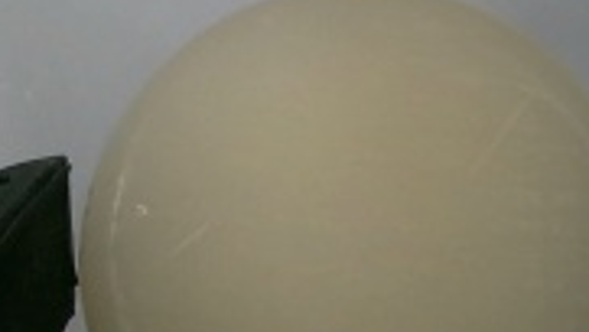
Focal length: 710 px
Q: Which is further into the scene, the surface at (79,14) or the surface at (219,265)?
A: the surface at (79,14)
Q: From the camera, how far is the soap bar @ (362,258) in centimeters?
A: 7.9 cm
Q: Estimate the real-world distance between the surface at (219,265) and the surface at (24,249). Use centimeters.
A: 2.1 cm
